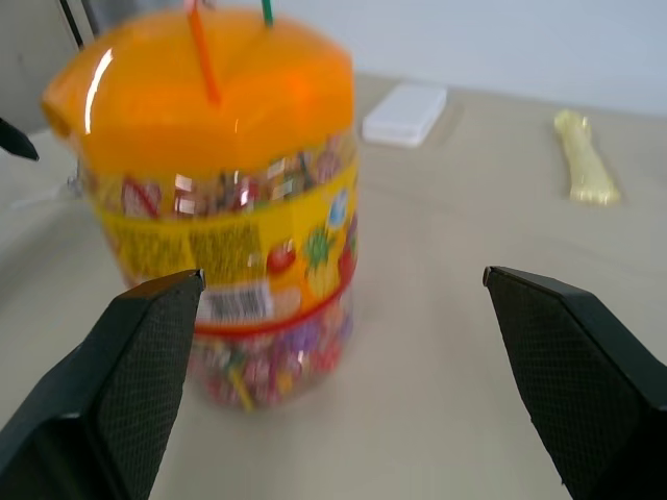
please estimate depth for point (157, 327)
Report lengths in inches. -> approximately 2.9in
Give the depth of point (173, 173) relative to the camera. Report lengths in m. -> approximately 0.136m
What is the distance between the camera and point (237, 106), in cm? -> approximately 12.8cm
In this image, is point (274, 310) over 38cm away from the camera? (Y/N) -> N
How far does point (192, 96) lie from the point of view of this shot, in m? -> approximately 0.128m
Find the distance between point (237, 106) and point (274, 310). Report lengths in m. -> approximately 0.087m
